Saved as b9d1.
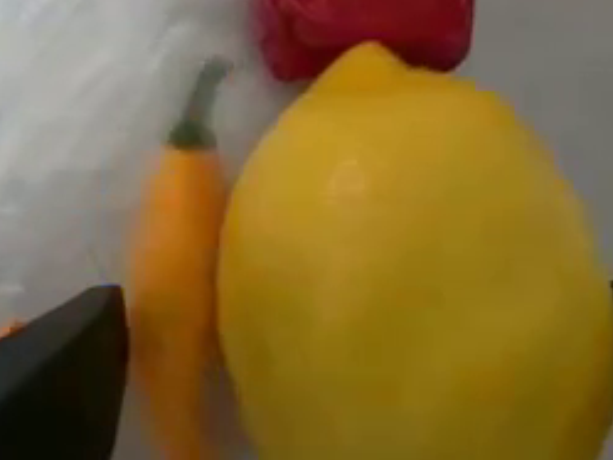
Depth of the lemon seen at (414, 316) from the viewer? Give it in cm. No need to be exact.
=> 8 cm
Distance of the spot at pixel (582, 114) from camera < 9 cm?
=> no
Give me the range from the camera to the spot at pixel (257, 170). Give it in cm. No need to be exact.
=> 10 cm
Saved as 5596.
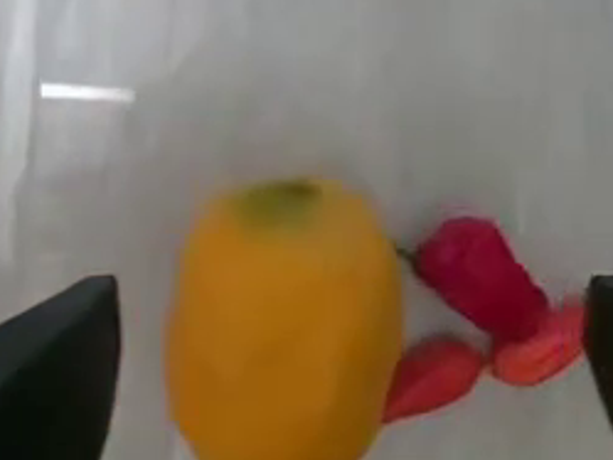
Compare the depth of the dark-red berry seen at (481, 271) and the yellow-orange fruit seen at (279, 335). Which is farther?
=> the dark-red berry
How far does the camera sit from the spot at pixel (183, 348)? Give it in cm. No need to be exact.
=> 17 cm
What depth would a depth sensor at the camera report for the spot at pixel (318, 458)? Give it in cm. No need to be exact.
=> 17 cm
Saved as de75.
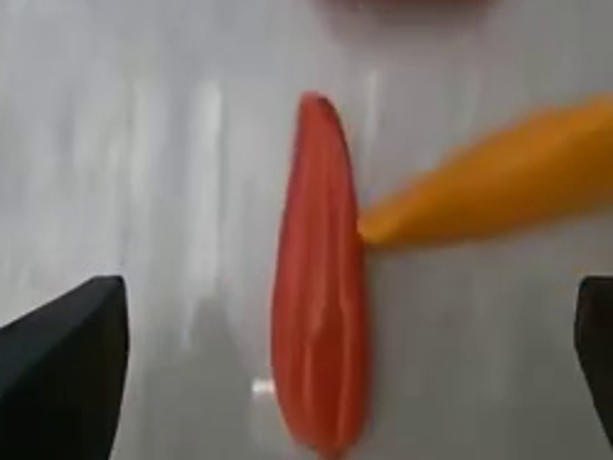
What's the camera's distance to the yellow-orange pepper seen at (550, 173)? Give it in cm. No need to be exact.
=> 12 cm
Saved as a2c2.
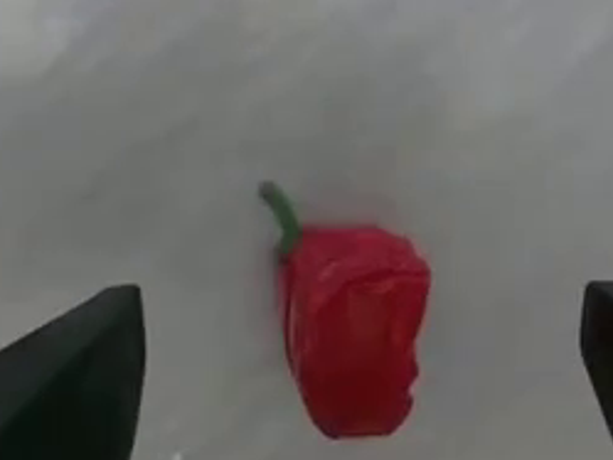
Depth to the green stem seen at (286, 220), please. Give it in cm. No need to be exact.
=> 14 cm
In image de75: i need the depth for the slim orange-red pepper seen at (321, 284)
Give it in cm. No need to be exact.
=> 13 cm
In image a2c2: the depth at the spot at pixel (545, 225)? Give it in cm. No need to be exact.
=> 15 cm
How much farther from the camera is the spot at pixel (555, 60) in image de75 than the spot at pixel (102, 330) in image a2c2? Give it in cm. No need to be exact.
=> 5 cm
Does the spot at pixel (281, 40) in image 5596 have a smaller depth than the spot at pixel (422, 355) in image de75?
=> no
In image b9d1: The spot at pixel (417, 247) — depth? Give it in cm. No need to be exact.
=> 9 cm
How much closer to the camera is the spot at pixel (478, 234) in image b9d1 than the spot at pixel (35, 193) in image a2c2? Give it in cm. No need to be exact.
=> 4 cm
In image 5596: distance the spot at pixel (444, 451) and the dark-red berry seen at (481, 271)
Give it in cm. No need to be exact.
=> 6 cm
